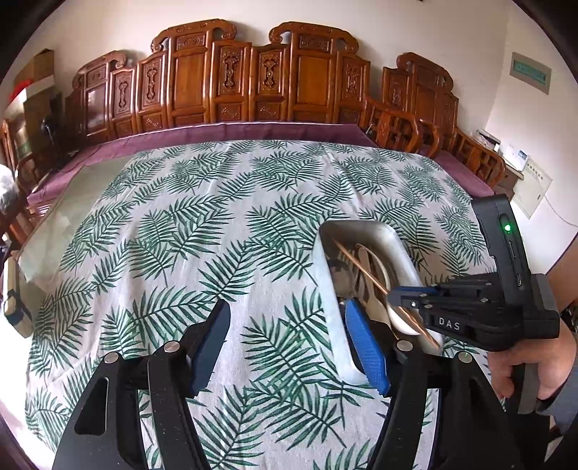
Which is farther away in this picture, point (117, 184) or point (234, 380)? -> Point (117, 184)
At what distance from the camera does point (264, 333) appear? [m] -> Around 0.242 m
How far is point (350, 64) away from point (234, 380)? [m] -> Around 1.475 m
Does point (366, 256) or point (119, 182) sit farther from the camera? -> Point (119, 182)
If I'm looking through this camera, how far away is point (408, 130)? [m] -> Around 0.797 m
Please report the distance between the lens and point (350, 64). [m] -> Around 0.940 m
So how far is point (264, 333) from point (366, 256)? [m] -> Around 0.180 m
